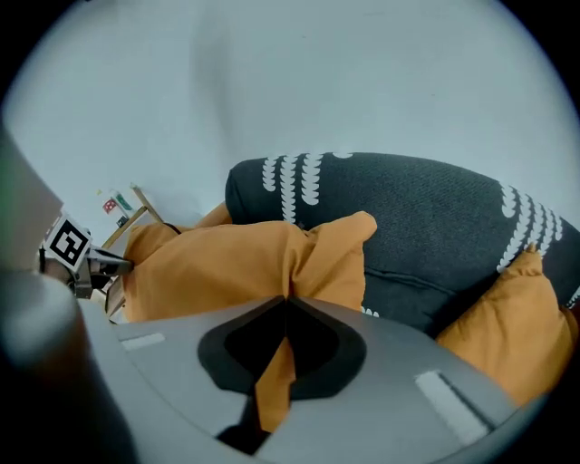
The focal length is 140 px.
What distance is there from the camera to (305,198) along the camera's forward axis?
1.105 feet

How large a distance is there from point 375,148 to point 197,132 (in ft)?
2.22

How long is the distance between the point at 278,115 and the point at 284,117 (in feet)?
0.05

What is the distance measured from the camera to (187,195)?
869 millimetres

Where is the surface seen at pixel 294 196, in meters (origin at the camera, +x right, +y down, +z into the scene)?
(0.011, -0.087, 0.355)

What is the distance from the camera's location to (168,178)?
2.372 ft

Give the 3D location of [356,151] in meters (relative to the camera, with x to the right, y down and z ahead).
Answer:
(0.147, -0.171, 0.261)

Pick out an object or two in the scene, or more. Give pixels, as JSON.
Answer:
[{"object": "held cushion", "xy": [227, 262]}, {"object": "black backrest", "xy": [427, 226]}]

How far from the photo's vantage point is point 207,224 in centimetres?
44.1

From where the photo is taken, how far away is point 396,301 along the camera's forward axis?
0.876ft

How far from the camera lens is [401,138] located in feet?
0.65

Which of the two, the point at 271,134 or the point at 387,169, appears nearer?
the point at 387,169

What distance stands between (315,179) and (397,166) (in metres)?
0.18

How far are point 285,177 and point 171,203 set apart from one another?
96.1cm

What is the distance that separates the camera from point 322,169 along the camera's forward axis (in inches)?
11.45

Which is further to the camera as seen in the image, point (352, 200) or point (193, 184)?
point (193, 184)

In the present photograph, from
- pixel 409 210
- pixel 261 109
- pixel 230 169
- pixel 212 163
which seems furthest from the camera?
pixel 212 163

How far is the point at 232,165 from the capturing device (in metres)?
0.50
